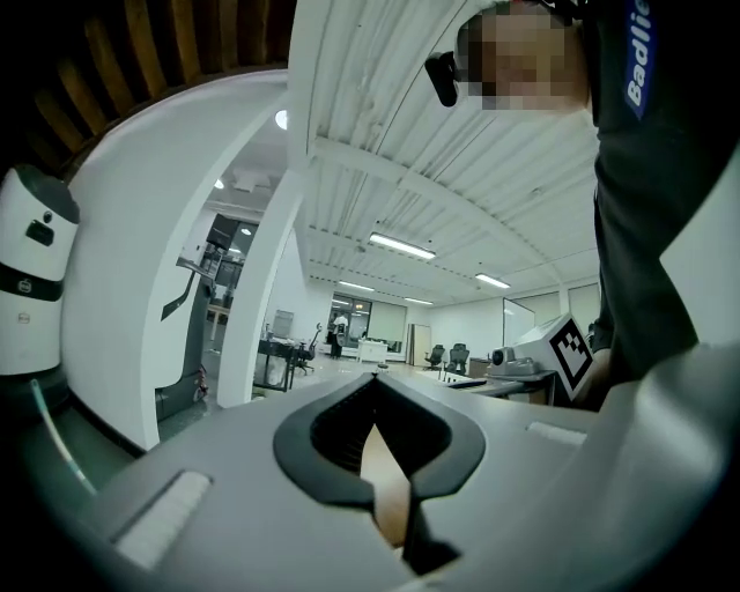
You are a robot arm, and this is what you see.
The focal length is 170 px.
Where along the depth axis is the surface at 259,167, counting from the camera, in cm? 379.7
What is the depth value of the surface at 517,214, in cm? 186.8
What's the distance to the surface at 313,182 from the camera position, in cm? 202.7
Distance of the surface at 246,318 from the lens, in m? 1.202
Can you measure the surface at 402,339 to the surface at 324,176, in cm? 524.8
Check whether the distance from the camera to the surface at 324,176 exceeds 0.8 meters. Yes.
